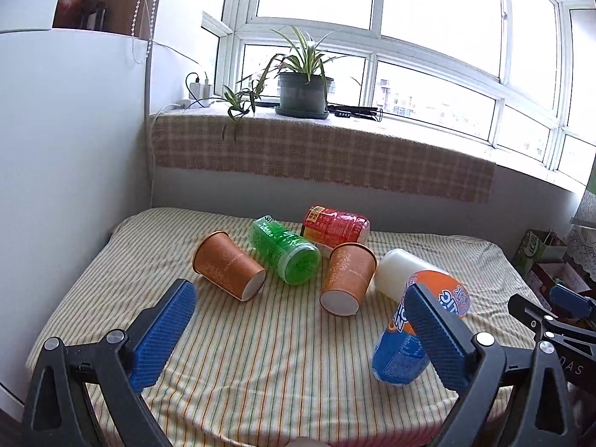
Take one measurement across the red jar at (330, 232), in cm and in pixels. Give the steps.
Real size ≈ 10.0 cm
Opposite edges: (302, 226), (365, 241)
Size in pixels = sqrt((365 - 302)^2 + (241 - 226)^2) = 65 px
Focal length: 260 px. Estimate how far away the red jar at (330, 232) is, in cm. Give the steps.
Distance = focal length * real size / size in pixels = 260 * 10.0 / 65 = 40.0 cm
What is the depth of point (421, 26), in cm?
101.4
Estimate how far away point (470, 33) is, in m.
0.988
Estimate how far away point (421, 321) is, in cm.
8.7
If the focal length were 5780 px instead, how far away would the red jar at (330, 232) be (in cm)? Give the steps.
Distance = focal length * real size / size in pixels = 5780 * 10.0 / 65 = 889.2 cm
